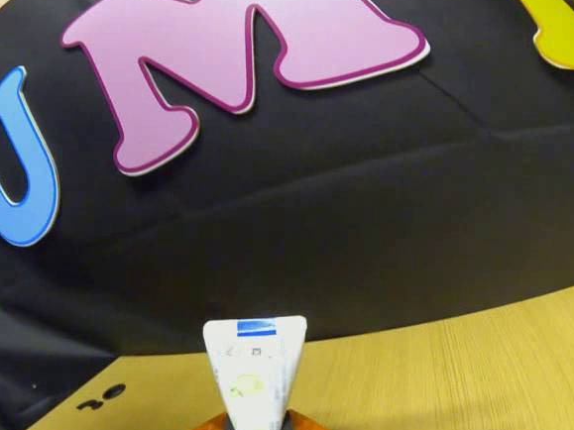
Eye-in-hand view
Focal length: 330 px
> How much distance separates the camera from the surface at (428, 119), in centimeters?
26.0 cm
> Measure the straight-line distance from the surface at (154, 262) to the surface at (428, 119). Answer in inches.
14.6 in
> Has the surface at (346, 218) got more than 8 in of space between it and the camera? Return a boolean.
true
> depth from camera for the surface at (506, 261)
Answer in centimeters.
28.5 cm
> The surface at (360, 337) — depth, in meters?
0.376 m
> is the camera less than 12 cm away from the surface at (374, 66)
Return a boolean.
false
